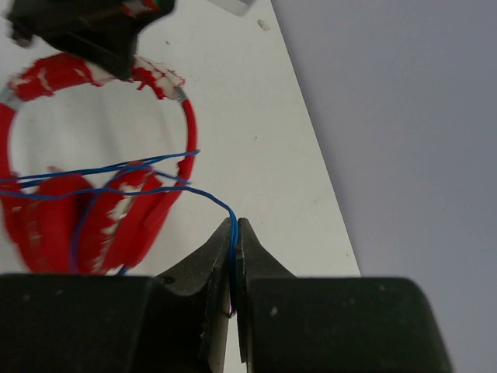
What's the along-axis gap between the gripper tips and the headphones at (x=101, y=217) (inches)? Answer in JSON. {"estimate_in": 1.5}
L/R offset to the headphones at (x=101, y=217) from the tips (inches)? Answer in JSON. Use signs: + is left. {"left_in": 3.9}
